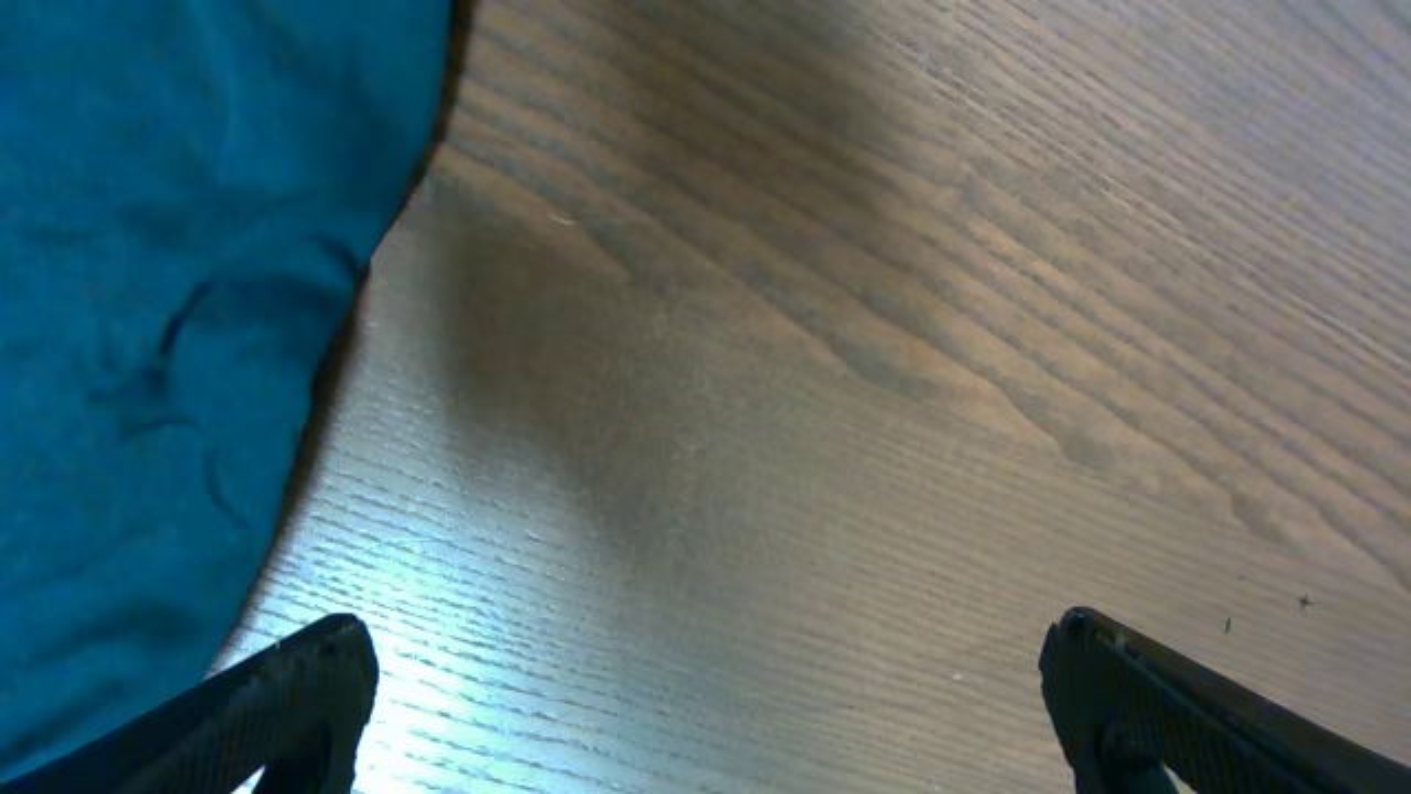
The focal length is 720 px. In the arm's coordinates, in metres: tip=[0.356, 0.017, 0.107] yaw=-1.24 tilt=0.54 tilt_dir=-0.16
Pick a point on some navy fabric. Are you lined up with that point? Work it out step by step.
Navy fabric: at (217, 122)
Where the gripper would land: (596, 520)
Gap right in the image: about -0.091 m
Gap up in the image: about 0.097 m
Image right, in the arm's axes = (cos(yaw), sin(yaw)) = (cos(-1.24), sin(-1.24)) = (0.325, -0.946)
Image up, in the arm's axes = (-sin(yaw), cos(yaw)) = (0.946, 0.325)
Move = gap right * image right + gap up * image up = -0.091 * (0.325, -0.946) + 0.097 * (0.946, 0.325) = (0.062, 0.118) m
Target = tip + move = (0.356, 0.017) + (0.062, 0.118) = (0.418, 0.135) m
Distance to move = sqrt(0.062^2 + 0.118^2) = 0.133 m
Lined up (within 0.02 m)? 0.133 >= 0.02, so no
